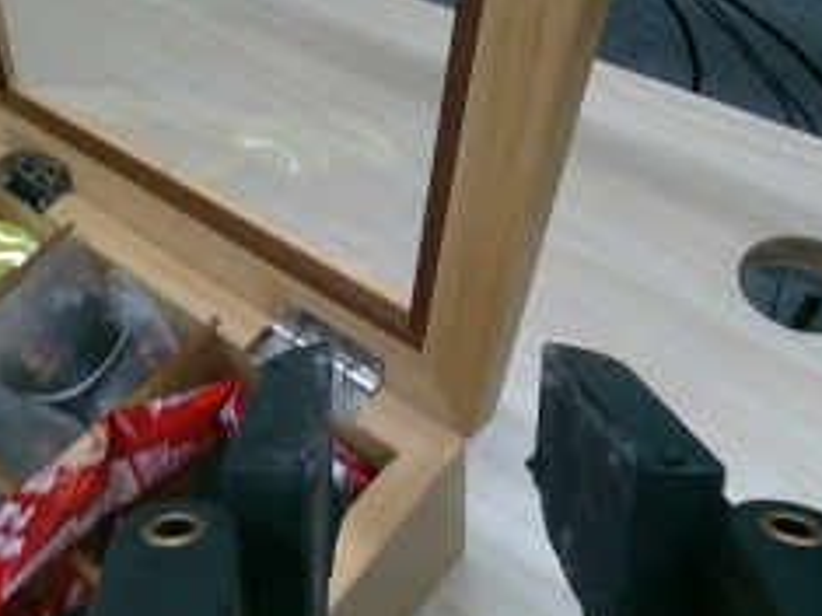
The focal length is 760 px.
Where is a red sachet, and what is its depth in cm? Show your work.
Position in the image: (145, 439)
Opposite edges: (49, 466), (96, 523)
Apparent size = √((96 − 49)² + (523 − 466)²) = 74 px
Real size ≈ 1.8 cm
Distance from the camera = focal length × real size ÷ apparent size = 760 × 1.8 ÷ 74 = 18.5 cm
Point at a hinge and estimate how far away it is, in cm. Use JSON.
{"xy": [295, 327], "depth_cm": 21.1}
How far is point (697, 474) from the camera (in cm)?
7.2
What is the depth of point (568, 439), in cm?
9.3
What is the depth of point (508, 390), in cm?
28.2
